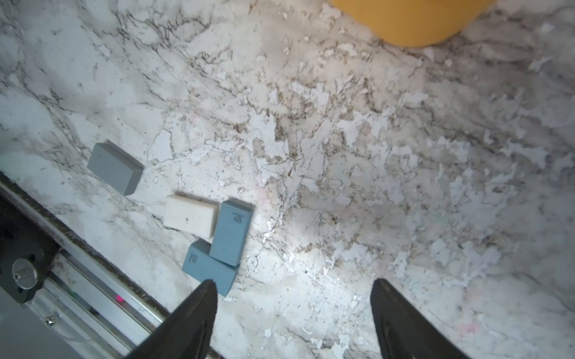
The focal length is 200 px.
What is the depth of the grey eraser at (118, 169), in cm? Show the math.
Real size ~ 4.7 cm
Opposite edges: (92, 150), (137, 183)
Apparent size = sqrt((137 - 92)**2 + (183 - 150)**2) = 56 px
Distance = focal length * real size / apparent size = 200 * 4.7 / 56 = 16.8 cm
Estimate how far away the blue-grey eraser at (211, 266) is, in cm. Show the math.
Real size ~ 4.5 cm
Opposite edges: (187, 252), (233, 280)
Apparent size = sqrt((233 - 187)**2 + (280 - 252)**2) = 54 px
Distance = focal length * real size / apparent size = 200 * 4.5 / 54 = 16.7 cm
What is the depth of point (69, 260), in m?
0.20
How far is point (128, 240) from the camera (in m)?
0.19
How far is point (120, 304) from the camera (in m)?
0.20
